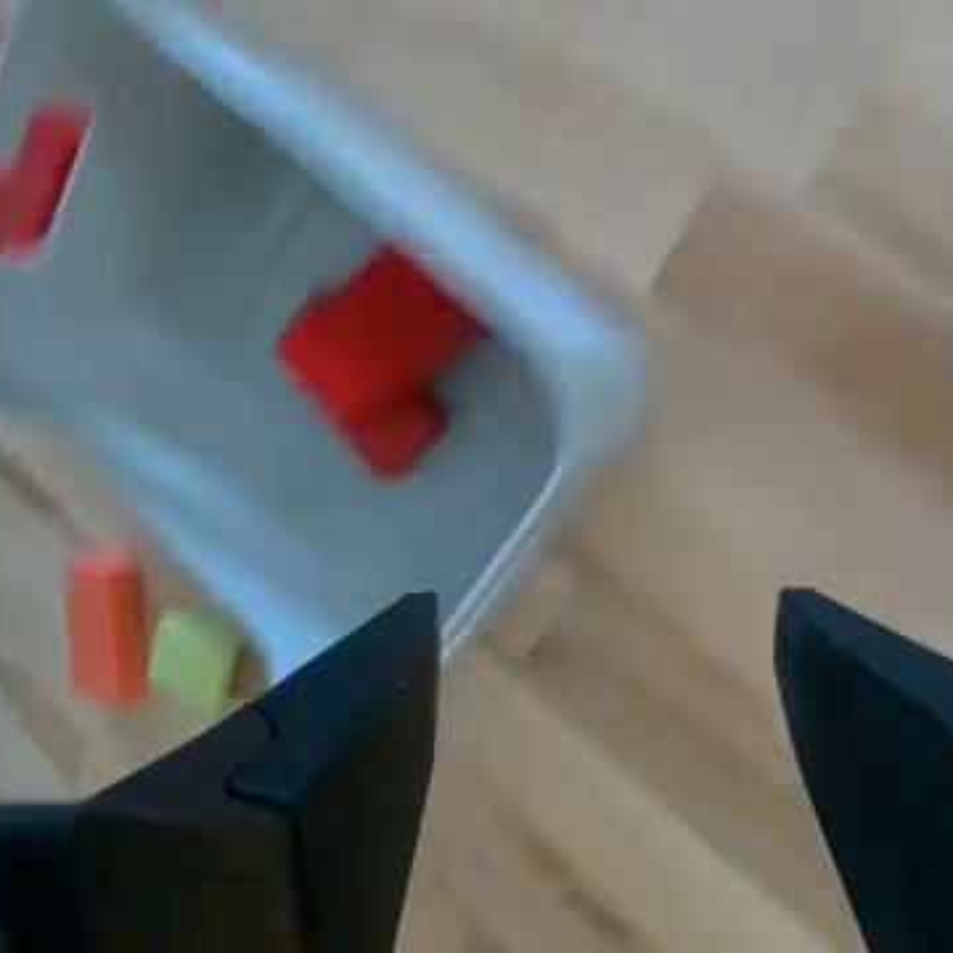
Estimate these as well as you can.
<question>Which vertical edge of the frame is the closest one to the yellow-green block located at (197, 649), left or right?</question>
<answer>left</answer>
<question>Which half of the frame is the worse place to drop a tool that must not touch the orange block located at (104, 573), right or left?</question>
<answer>left</answer>
